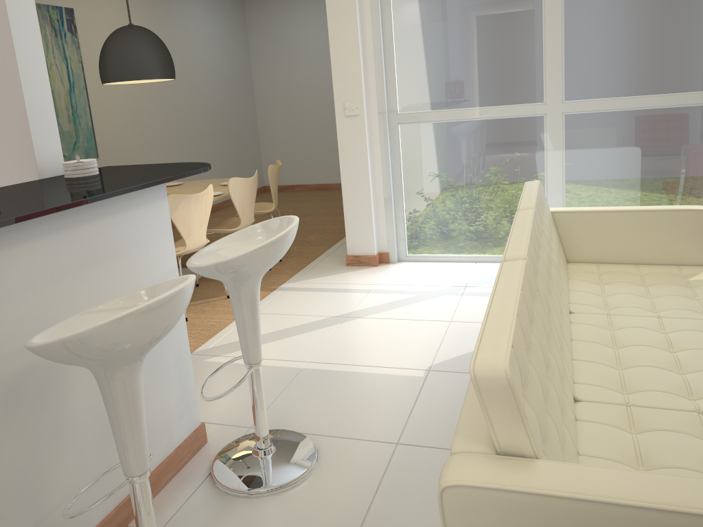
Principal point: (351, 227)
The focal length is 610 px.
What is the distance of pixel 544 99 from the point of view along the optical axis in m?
4.65

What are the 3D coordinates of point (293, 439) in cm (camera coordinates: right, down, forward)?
(-25, 91, 260)

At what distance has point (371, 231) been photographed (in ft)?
17.0

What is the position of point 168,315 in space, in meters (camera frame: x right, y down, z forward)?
(-0.46, 0.22, 1.54)

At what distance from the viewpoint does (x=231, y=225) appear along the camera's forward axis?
207 inches

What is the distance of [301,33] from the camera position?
30.5 feet

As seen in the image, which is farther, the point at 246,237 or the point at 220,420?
the point at 220,420

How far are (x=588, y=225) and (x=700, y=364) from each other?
50.5 inches

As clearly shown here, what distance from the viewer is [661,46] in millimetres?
4335

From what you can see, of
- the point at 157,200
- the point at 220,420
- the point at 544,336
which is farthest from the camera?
the point at 220,420

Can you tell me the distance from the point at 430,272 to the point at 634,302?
229 centimetres

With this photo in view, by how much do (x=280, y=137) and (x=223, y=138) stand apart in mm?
1196

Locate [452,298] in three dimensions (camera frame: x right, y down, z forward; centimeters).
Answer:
(71, 50, 428)

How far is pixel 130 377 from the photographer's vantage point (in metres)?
1.64

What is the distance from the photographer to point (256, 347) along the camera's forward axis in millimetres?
2381

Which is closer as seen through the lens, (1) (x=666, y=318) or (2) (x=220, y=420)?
(1) (x=666, y=318)

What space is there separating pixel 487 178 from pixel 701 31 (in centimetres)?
179

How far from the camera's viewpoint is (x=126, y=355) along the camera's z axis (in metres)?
1.54

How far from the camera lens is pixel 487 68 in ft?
15.5

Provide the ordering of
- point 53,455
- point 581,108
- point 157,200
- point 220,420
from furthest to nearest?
point 581,108 > point 220,420 > point 157,200 > point 53,455

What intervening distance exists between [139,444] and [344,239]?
463cm

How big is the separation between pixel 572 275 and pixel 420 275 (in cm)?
182

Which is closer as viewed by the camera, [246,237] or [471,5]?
[246,237]
